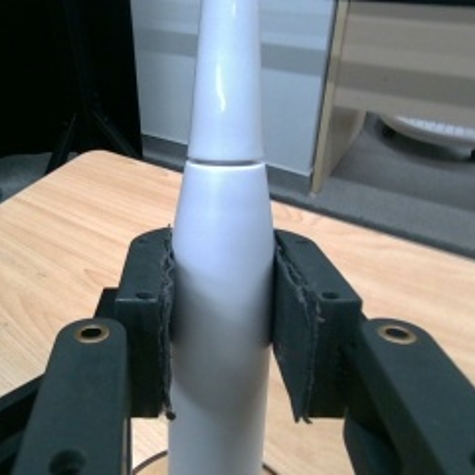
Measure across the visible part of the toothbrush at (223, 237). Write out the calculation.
Physical size ~ 2.1 cm
Edges: (172, 236), (271, 238)
Size in pixels = sqrt((271 - 172)**2 + (238 - 236)**2) = 99 px
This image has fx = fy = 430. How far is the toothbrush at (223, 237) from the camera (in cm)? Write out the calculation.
Distance = focal length * physical size / size in pixels = 430 * 2.1 / 99 = 9.1 cm
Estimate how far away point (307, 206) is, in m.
1.426
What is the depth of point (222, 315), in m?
0.090
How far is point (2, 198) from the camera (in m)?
1.607
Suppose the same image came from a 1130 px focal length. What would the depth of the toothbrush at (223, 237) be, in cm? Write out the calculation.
Distance = focal length * physical size / size in pixels = 1130 * 2.1 / 99 = 24.0 cm
